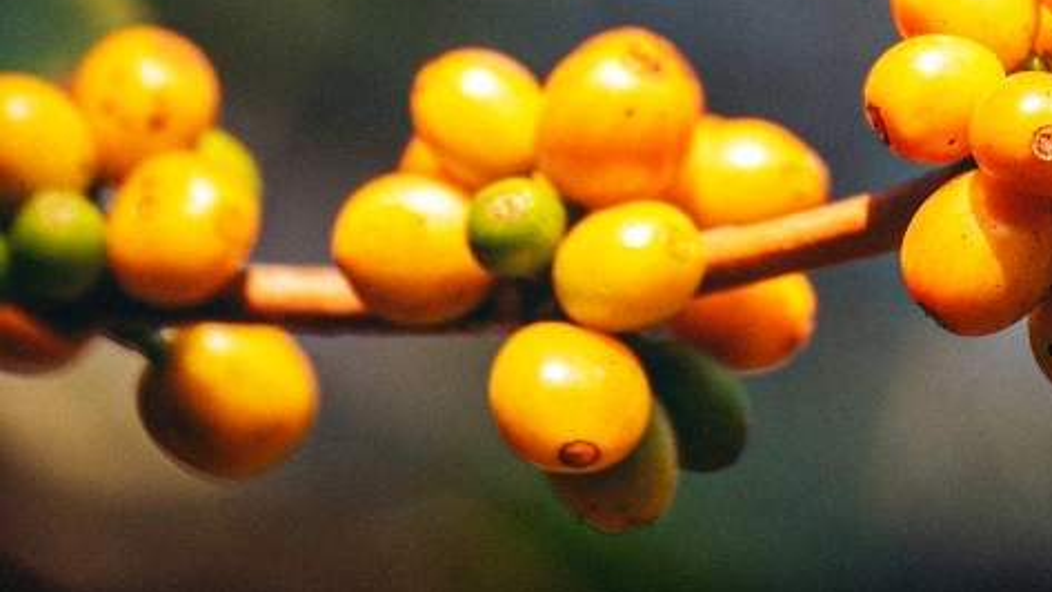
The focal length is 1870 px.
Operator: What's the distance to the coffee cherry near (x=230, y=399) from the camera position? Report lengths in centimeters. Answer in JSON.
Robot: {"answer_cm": 16.1}
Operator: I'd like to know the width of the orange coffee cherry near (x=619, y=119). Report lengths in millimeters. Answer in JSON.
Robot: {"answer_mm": 13}
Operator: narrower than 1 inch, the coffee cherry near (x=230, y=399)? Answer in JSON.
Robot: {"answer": true}
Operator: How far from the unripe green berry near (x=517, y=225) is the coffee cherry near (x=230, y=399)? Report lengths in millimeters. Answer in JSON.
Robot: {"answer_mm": 32}
